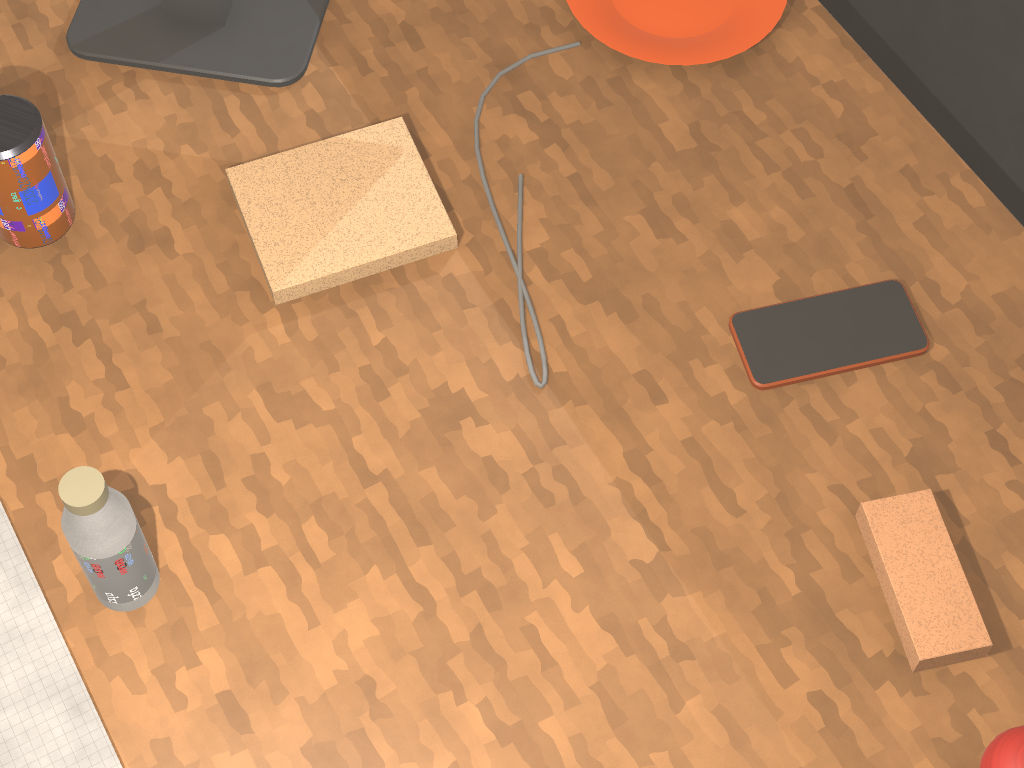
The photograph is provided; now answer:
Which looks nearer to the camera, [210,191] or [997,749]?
[997,749]

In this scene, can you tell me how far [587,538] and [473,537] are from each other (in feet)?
0.28

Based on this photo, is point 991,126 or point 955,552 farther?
point 991,126

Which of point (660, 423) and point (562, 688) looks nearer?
point (562, 688)

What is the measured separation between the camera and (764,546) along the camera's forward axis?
1.20m

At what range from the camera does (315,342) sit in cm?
129.4

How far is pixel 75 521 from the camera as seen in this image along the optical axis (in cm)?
107.0

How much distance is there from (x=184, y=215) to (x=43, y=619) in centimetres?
87.0

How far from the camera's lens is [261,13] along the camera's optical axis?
146.3cm

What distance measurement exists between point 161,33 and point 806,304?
0.62 meters

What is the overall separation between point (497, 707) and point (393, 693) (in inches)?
2.92

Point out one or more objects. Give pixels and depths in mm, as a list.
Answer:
- phone (828, 334): 1291 mm

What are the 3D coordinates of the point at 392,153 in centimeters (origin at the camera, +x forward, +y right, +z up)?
(136.8, -10.1, 19.4)

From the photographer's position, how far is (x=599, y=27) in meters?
1.45

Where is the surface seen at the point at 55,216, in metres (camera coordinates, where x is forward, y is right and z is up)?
(1.318, -0.371, 0.136)

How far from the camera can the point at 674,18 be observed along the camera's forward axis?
1471mm

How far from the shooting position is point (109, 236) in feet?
4.42

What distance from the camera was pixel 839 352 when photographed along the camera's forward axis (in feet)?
4.21
